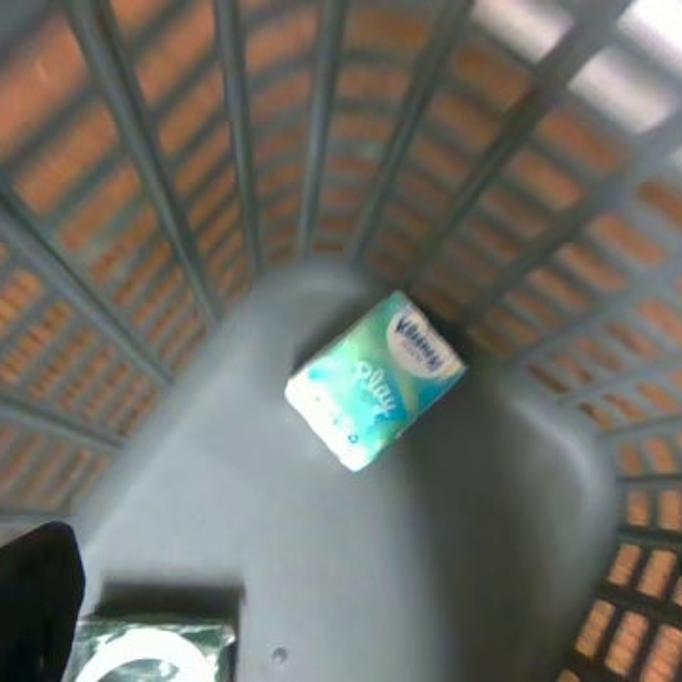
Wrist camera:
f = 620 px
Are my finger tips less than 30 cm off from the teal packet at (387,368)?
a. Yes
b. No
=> a
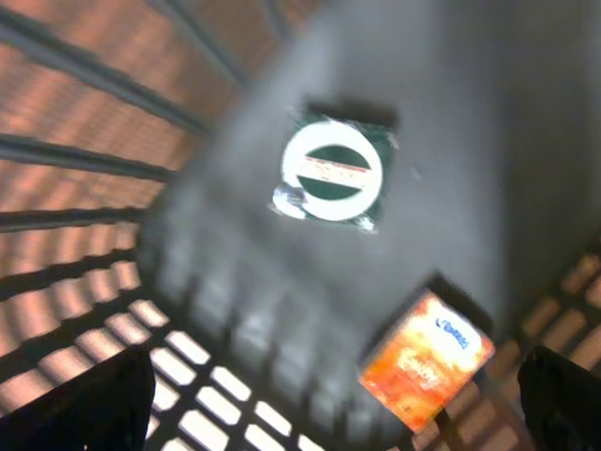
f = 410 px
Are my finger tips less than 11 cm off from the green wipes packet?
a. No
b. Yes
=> a
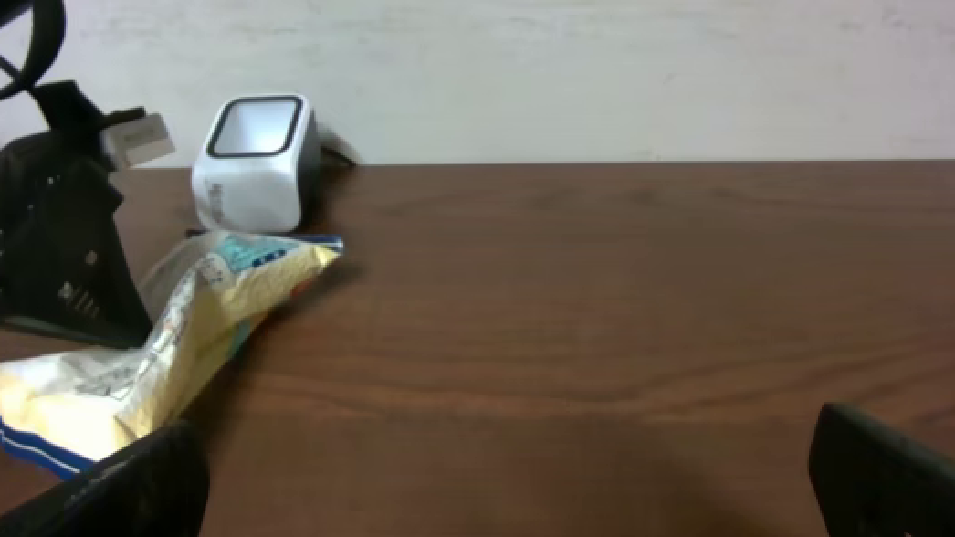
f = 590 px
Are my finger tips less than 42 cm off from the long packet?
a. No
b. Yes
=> b
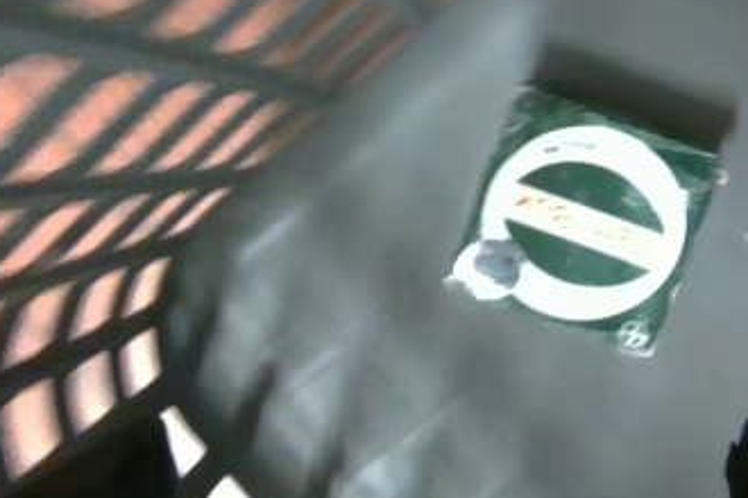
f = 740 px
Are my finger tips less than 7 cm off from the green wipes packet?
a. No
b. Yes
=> a
